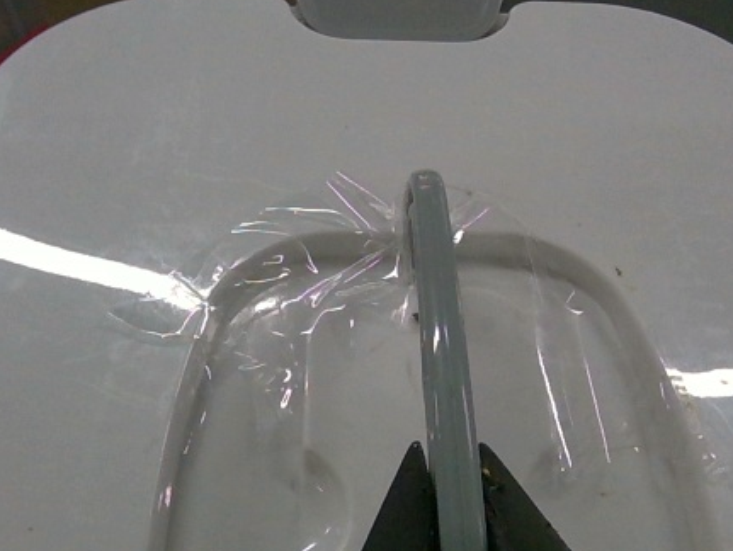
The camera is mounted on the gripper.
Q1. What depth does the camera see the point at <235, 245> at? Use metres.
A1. approximately 0.15 m

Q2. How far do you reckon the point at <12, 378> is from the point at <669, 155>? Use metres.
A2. approximately 0.16 m

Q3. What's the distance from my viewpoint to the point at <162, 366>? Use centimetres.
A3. approximately 13 cm

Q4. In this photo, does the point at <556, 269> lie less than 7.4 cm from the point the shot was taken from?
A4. no

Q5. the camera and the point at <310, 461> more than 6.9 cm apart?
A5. yes

